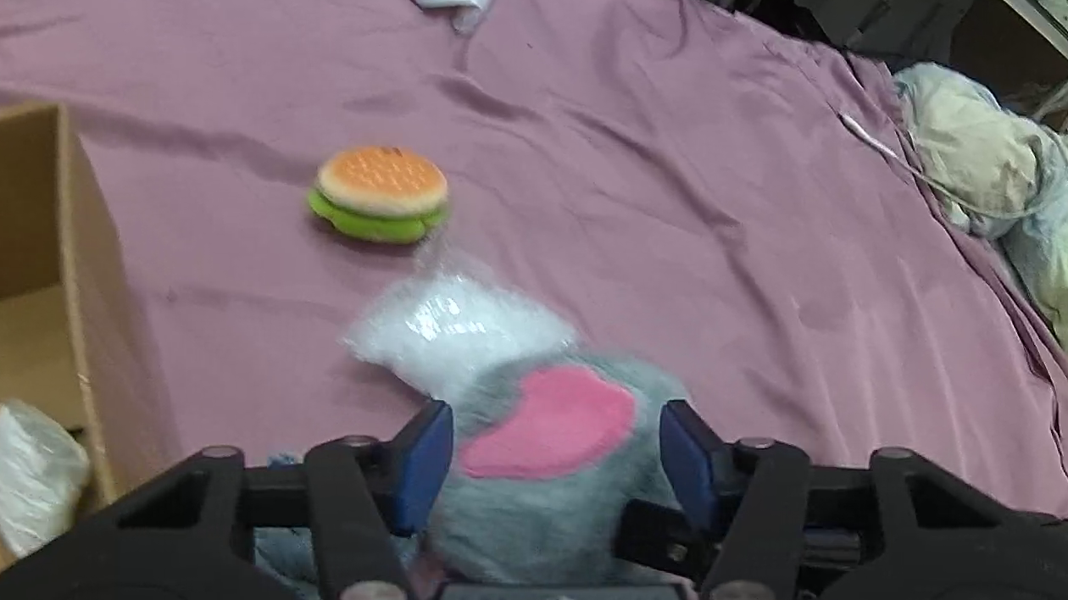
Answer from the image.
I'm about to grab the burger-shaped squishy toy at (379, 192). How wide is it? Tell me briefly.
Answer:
Roughly 6.3 cm.
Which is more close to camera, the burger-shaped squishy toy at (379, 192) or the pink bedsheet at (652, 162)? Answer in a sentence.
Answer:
The burger-shaped squishy toy is closest.
